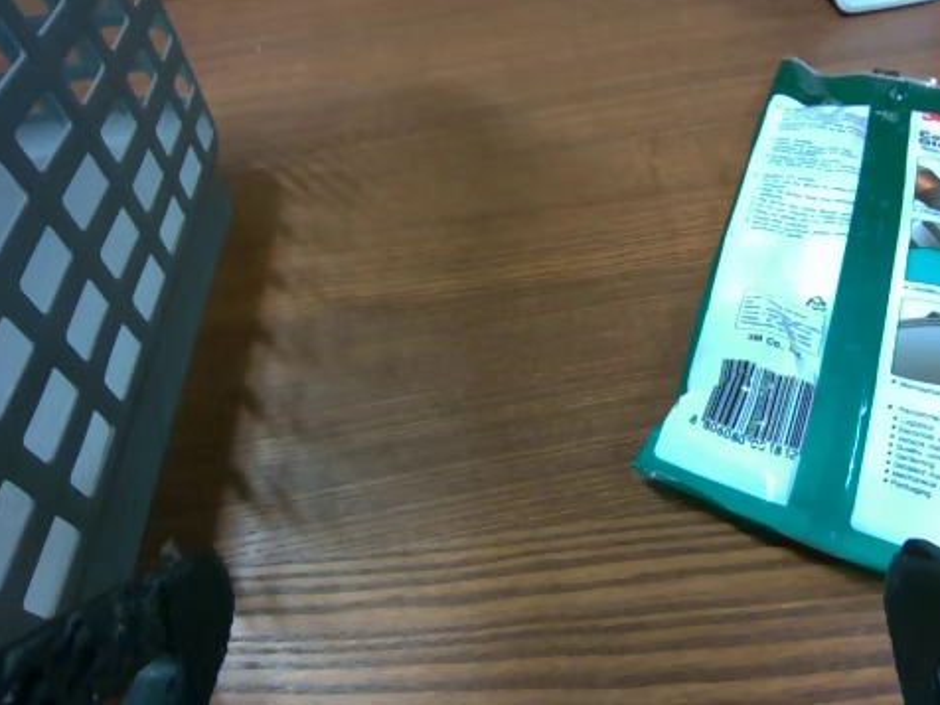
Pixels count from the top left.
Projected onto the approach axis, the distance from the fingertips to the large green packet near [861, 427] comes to 12 cm.
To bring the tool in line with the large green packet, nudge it right.
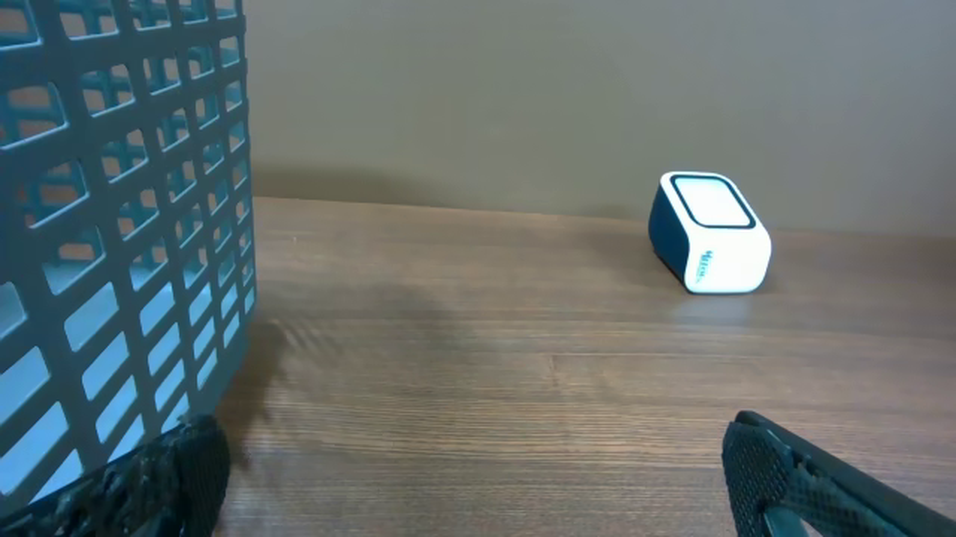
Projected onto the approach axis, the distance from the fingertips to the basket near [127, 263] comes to 10 cm.
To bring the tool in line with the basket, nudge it left.
